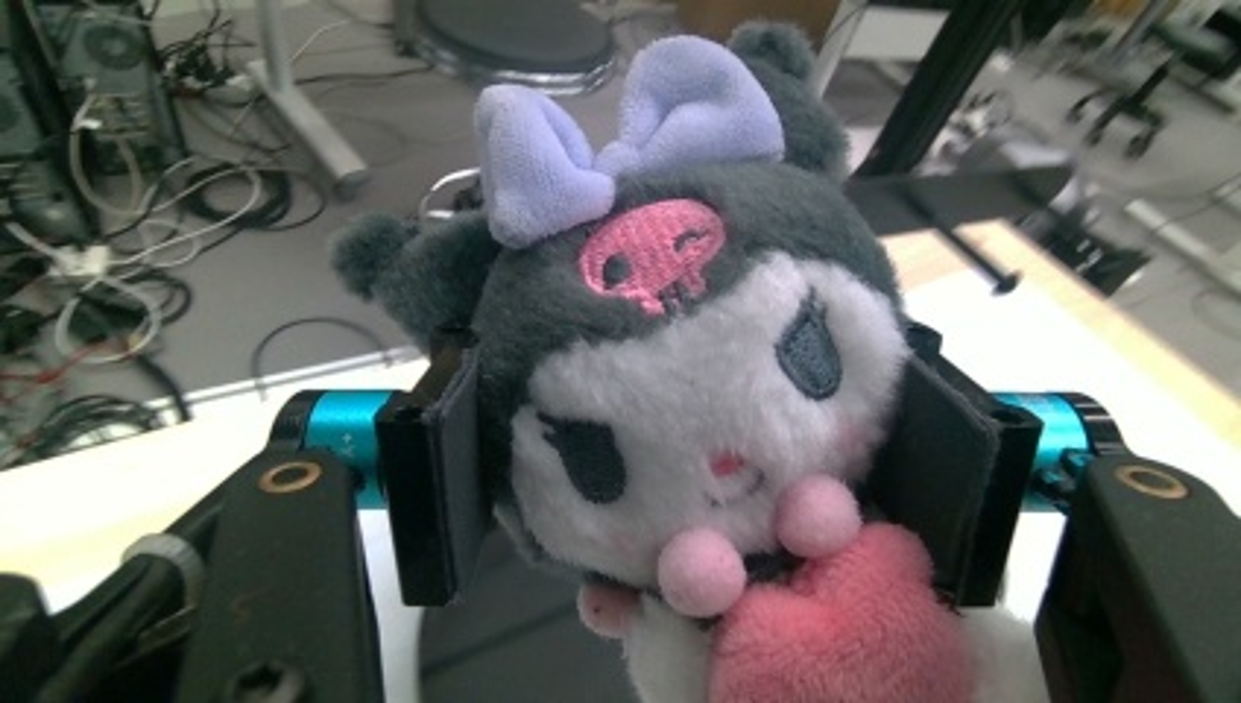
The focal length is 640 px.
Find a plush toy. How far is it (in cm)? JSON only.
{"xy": [665, 279], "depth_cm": 8.5}
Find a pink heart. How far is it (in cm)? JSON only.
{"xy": [847, 637], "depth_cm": 7.2}
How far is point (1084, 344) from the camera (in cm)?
51.6
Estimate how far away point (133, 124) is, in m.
1.200
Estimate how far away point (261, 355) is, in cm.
107.8
